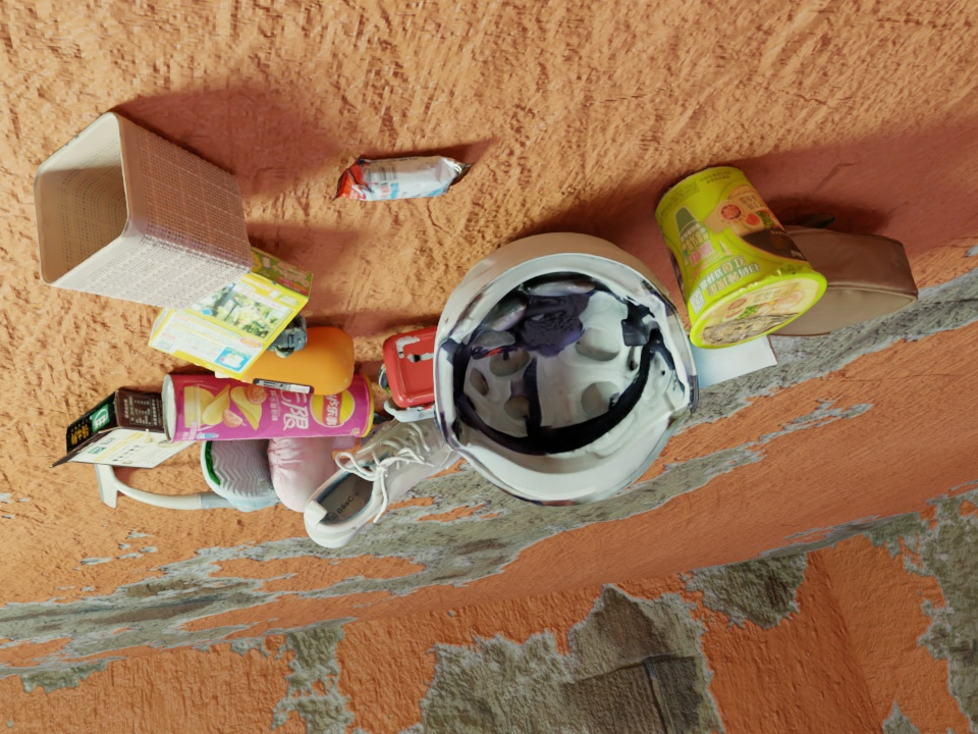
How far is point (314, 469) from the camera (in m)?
1.069
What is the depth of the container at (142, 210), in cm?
62.0
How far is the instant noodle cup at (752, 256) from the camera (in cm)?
77.2
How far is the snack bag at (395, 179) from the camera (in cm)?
68.0
